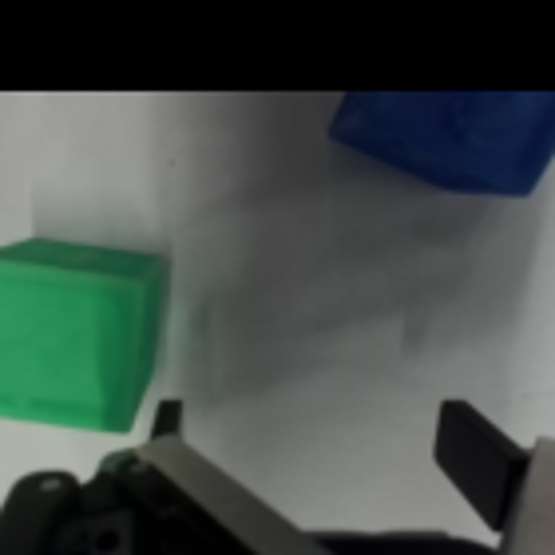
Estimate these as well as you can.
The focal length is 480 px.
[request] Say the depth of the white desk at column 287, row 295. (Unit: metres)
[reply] Estimated at 0.198m.
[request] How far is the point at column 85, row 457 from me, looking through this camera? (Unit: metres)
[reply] Maybe 0.200m.
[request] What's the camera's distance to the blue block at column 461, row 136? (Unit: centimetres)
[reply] About 14.8cm from the camera.
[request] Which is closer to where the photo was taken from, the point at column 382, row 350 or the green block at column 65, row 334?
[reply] Going with the green block at column 65, row 334.
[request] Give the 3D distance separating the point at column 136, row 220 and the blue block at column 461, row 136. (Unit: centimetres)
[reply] Somewhere around 11.4cm.
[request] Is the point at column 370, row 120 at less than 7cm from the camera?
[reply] No
